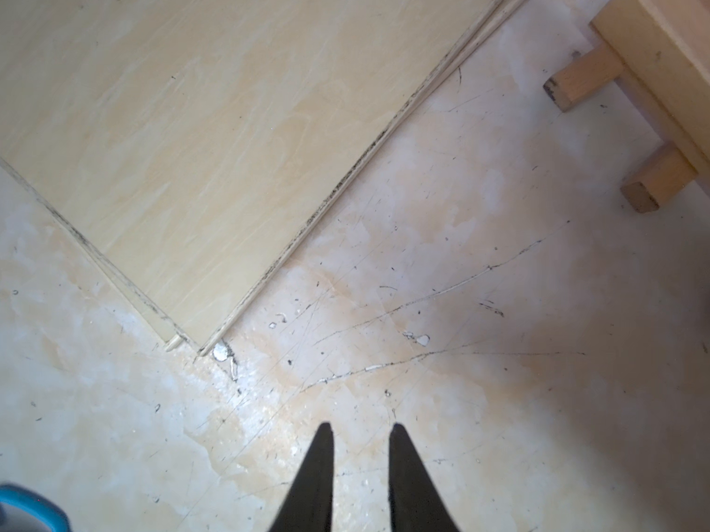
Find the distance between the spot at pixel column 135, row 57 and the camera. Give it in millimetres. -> Approximately 179 millimetres.
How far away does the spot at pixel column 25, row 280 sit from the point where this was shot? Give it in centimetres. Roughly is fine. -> Estimated at 18 centimetres.
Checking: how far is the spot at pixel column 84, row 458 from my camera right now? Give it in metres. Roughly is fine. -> About 0.18 metres.
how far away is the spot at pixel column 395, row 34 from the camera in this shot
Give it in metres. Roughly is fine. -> Its depth is about 0.19 metres.
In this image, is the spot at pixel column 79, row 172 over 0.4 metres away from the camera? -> no
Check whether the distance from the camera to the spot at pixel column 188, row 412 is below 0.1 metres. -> no
